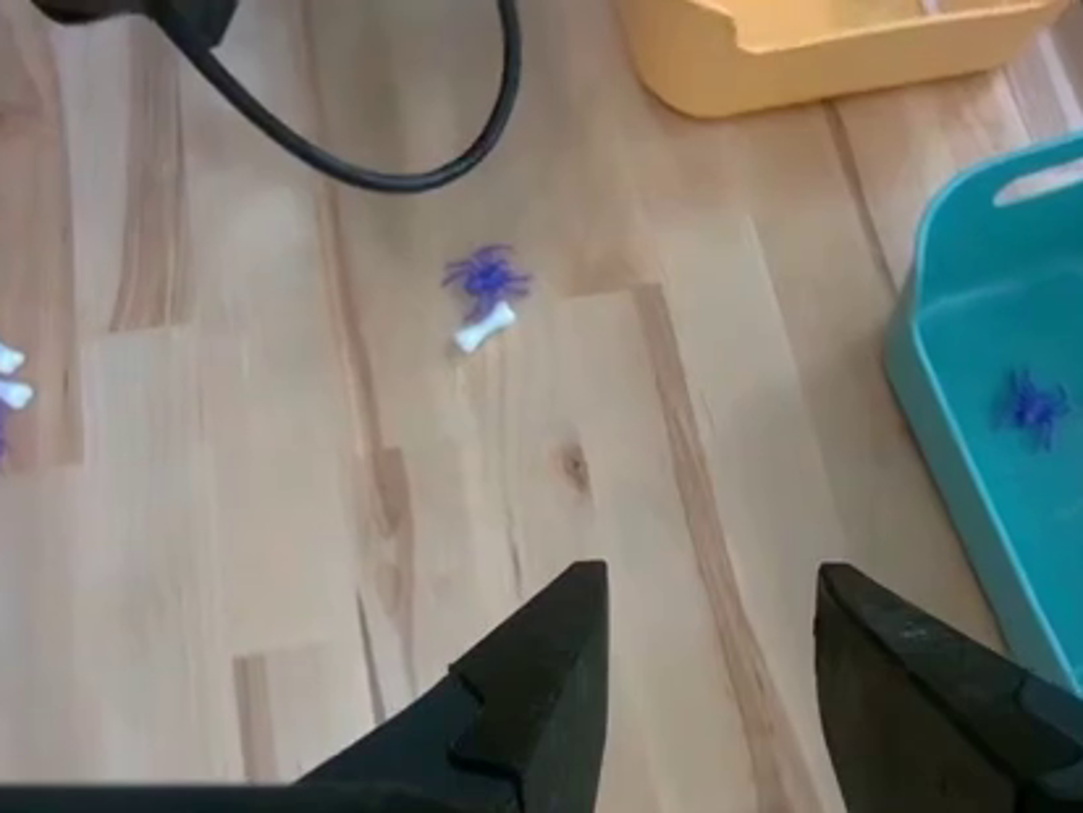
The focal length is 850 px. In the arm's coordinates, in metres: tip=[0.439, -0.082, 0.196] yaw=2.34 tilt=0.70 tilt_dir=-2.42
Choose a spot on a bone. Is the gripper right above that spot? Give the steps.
Bone: at (486, 331)
Spot straight below the gripper: (654, 709)
Error right in the image ≈ -0.064 m
Error up in the image ≈ 0.137 m
Image right, in the arm's axes = (cos(yaw), sin(yaw)) = (cos(2.34), sin(2.34)) = (-0.696, 0.718)
Image up, in the arm's axes = (-sin(yaw), cos(yaw)) = (-0.718, -0.696)
Move = error right × image right + error up × image up = -0.064 × (-0.696, 0.718) + 0.137 × (-0.718, -0.696) = (-0.054, -0.141) m
New position = tip + move = (0.439, -0.082) + (-0.054, -0.141) = (0.385, -0.223) m
Distance to move = √((-0.054)² + (-0.141)²) = 0.151 m
Lined up (within 0.02 m)? 0.151 ≥ 0.02, so no
